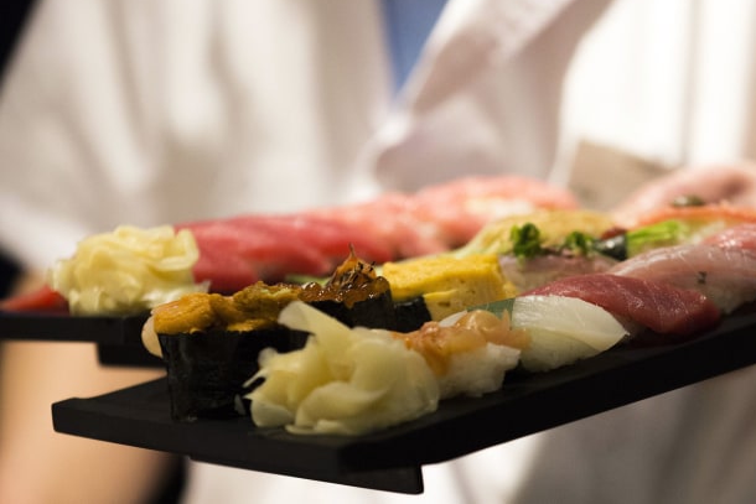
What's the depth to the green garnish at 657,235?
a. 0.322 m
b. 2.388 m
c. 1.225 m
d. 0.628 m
d
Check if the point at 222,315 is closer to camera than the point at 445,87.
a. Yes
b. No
a
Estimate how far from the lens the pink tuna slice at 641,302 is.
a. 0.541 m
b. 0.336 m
a
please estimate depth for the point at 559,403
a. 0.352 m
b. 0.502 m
b
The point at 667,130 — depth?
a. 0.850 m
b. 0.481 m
a
